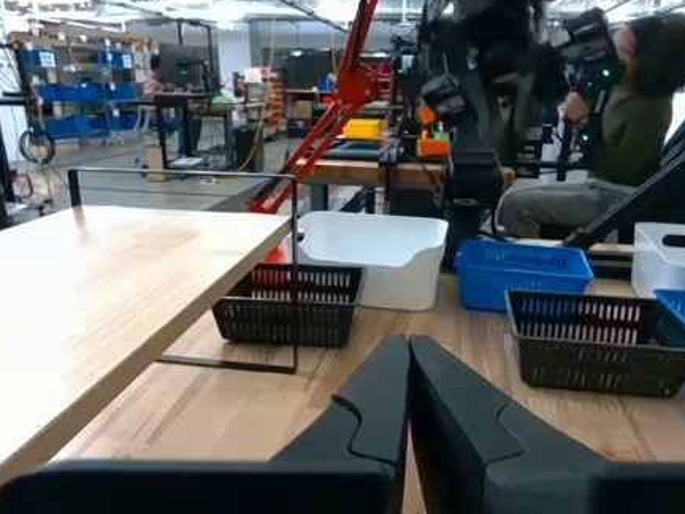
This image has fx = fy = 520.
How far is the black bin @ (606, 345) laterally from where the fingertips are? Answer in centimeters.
right by 18.8 cm
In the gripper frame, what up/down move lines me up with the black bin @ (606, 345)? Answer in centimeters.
down by 14.8 cm
